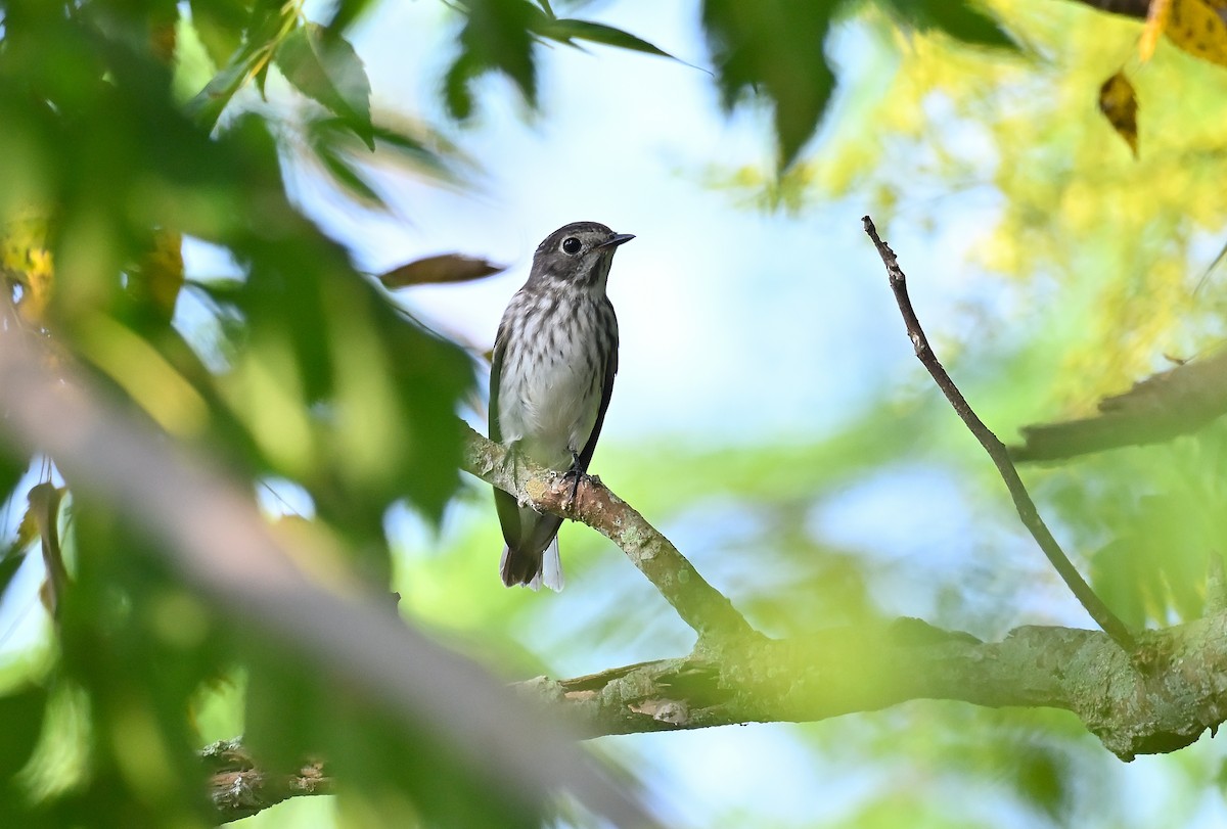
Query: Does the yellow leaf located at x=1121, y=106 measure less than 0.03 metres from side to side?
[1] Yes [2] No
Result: [1]
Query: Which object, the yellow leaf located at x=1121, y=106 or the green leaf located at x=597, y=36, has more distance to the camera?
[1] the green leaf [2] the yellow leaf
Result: [2]
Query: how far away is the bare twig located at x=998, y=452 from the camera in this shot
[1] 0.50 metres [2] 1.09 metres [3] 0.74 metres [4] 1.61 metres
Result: [3]
